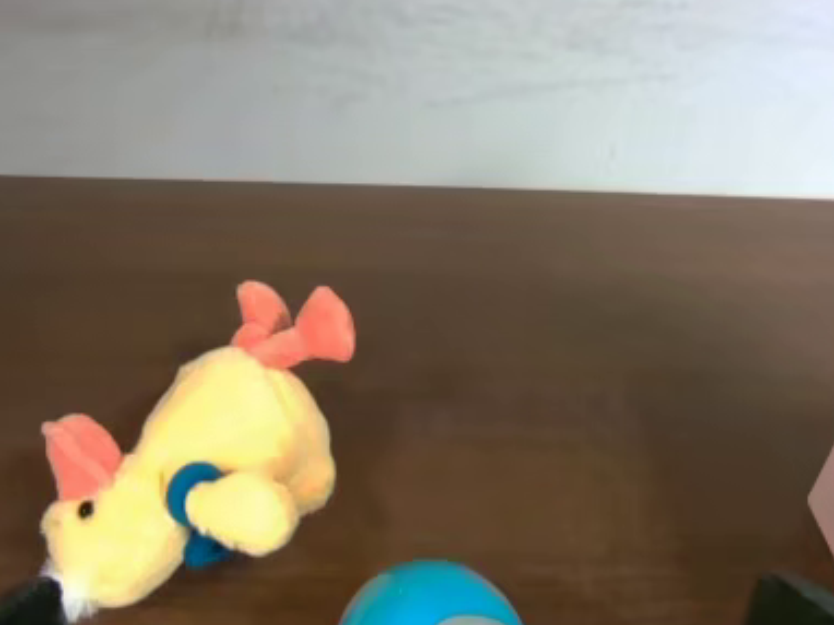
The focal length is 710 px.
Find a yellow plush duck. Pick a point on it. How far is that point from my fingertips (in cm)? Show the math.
Where the fingertips would meet: pixel (408, 613), depth ≈ 9.5 cm
Yellow plush duck: pixel (225, 473), depth ≈ 25.9 cm
Forward = object depth − fingertip depth = 25.9 − 9.5 = 16.4 cm
Right of the fingertips ≈ -6.8 cm
Down from the fingertips ≈ 0.7 cm
Total distance = √(forward² + right² + down²) = √(16.4² + (-6.8)² + 0.7²) = 17.8 cm
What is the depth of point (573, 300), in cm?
45.0
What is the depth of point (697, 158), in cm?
57.9
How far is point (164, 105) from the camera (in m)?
0.57
